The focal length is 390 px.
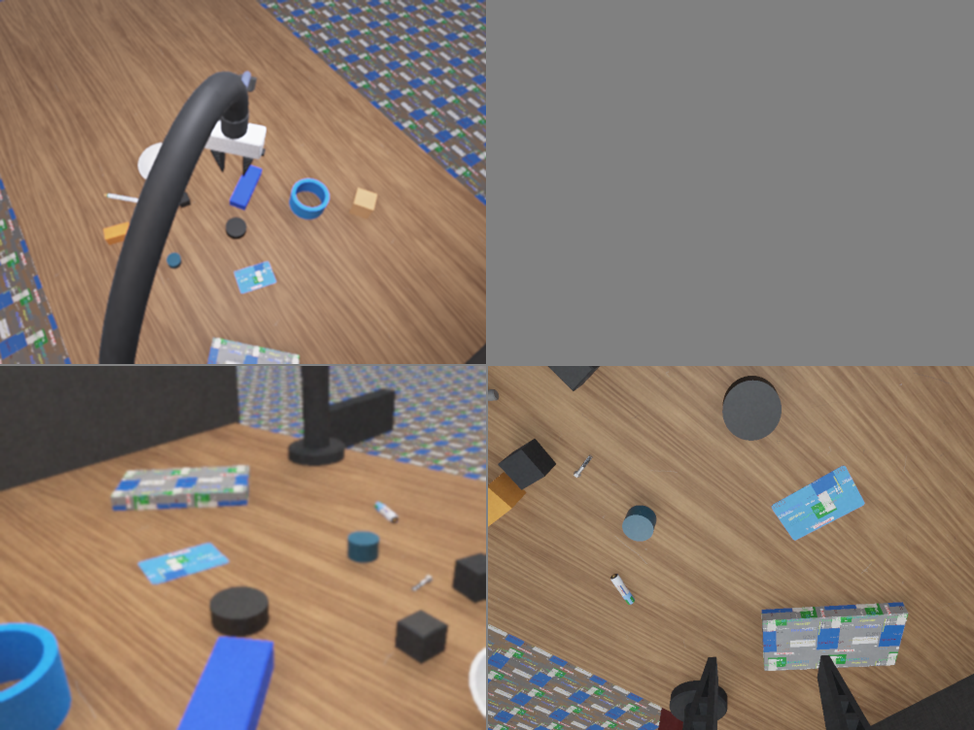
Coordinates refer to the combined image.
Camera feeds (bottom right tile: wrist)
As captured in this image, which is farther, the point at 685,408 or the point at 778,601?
the point at 778,601

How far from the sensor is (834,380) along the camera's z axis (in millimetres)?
347

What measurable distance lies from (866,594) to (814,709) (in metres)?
0.253

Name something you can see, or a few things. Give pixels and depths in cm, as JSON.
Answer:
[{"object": "block", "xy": [527, 464], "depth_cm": 36.0}, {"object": "card", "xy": [818, 503], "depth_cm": 41.7}, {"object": "battery", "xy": [622, 588], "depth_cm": 47.4}, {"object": "cylinder", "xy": [639, 523], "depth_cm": 40.8}, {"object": "bolt", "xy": [582, 467], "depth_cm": 38.9}, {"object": "cap", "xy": [751, 408], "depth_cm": 34.2}]

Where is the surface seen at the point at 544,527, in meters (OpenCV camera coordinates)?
(-0.208, -0.023, 0.435)

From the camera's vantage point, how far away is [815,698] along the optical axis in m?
0.619

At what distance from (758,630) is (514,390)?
38.8 centimetres

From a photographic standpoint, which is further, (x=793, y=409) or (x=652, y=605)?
(x=652, y=605)

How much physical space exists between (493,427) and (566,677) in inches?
56.84

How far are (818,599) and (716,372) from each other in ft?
0.973

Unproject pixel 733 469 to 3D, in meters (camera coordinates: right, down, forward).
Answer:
(0.003, -0.080, 0.396)

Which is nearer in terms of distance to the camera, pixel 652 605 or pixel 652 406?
pixel 652 406

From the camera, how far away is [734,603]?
50.1 cm

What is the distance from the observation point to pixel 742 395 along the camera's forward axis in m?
0.336

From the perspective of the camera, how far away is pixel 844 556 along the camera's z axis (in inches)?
18.08

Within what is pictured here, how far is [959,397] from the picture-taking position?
0.356m

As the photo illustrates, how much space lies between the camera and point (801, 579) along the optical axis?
0.479 metres

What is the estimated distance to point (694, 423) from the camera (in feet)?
1.211
